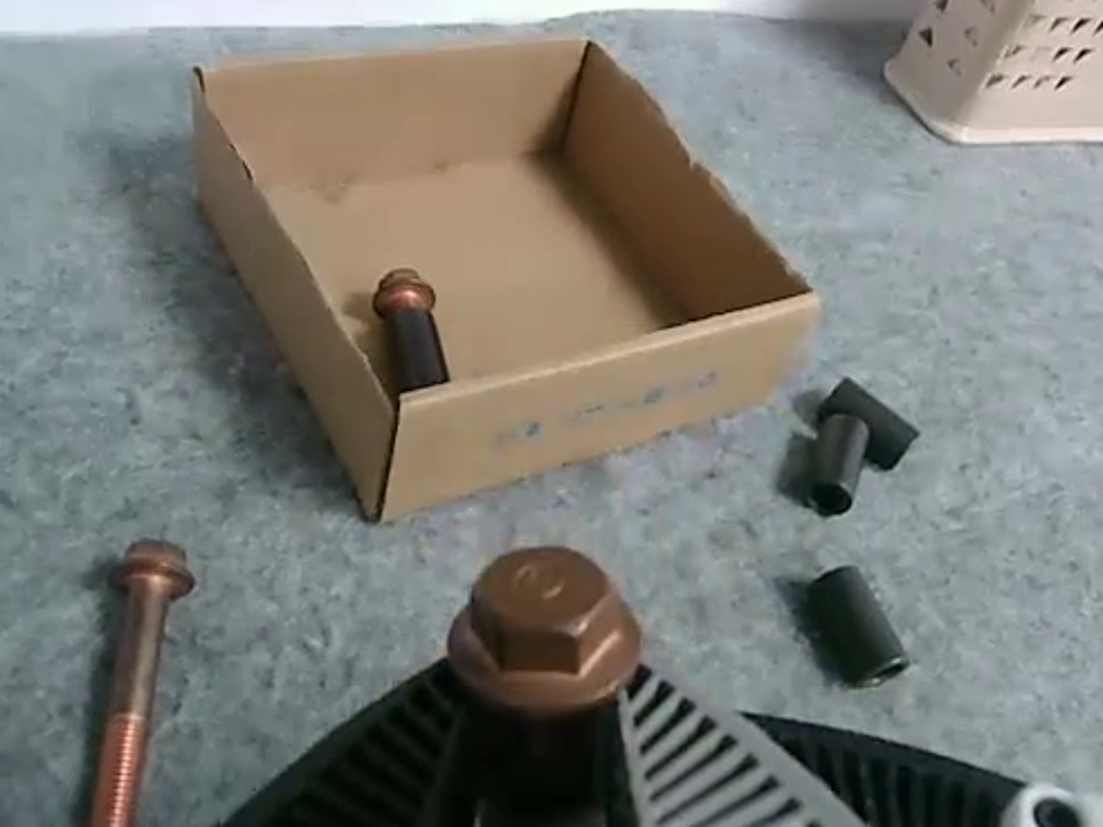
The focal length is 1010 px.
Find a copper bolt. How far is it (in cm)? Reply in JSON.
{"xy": [540, 621], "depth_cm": 11.4}
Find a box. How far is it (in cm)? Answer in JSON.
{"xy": [603, 414], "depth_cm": 30.7}
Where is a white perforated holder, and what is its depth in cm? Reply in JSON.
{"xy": [1041, 41], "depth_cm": 47.8}
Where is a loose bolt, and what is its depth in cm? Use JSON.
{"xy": [126, 718], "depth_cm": 23.6}
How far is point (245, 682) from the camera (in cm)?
25.7
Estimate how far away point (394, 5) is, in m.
0.443
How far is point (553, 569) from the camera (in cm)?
12.2
